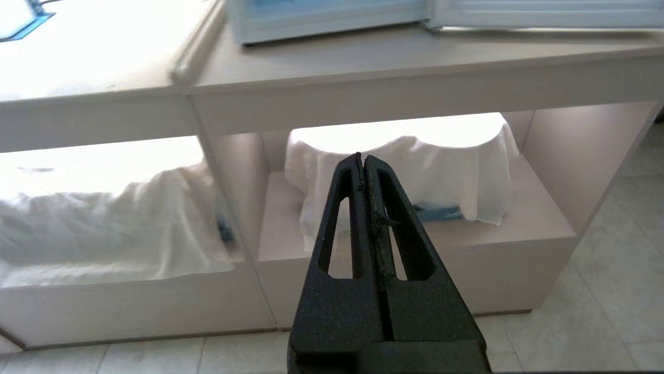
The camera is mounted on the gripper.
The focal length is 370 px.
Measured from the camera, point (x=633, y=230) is 136.9 cm away.
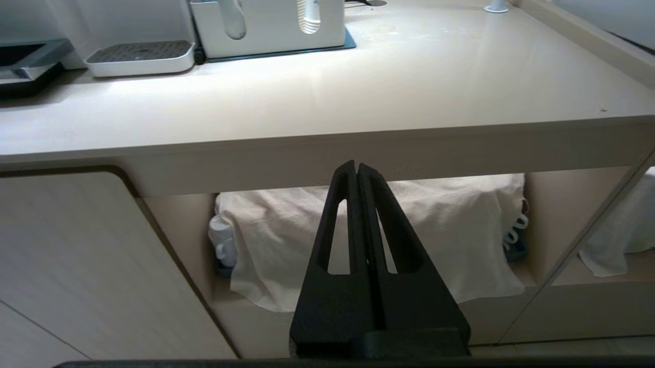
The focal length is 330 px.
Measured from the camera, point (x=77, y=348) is 87.7 cm away.
